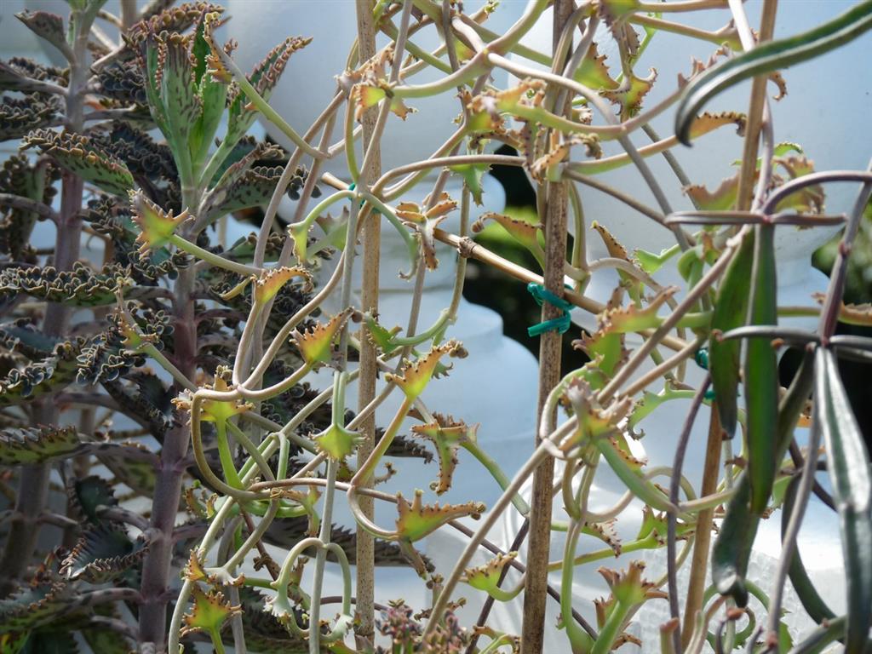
Tell me the actual length of the green succulent leaf at pixel (761,374).
A) 0.092 metres
B) 0.047 metres
A)
Set the gripper width for the leaf with yellow tip at pixel (429,515): how wide is it?
0.017 metres.
How wide is the green succulent leaf at pixel (761,374) from the gripper's point of view?
0.010 metres.
I'd like the real length of the narrow curled leaf at pixel (725,323), please.
A) 0.031 metres
B) 0.067 metres
C) 0.015 metres
B)
Width across the narrow curled leaf at pixel (725,323), please.
0.010 metres.
From the camera, how far is the green succulent leaf at pixel (761,374)?
A) 0.508 metres
B) 0.292 metres
A)
Find which of the leaf with yellow tip at pixel (429,515) and the narrow curled leaf at pixel (725,323) lies farther from the camera.
A) the leaf with yellow tip
B) the narrow curled leaf
A)
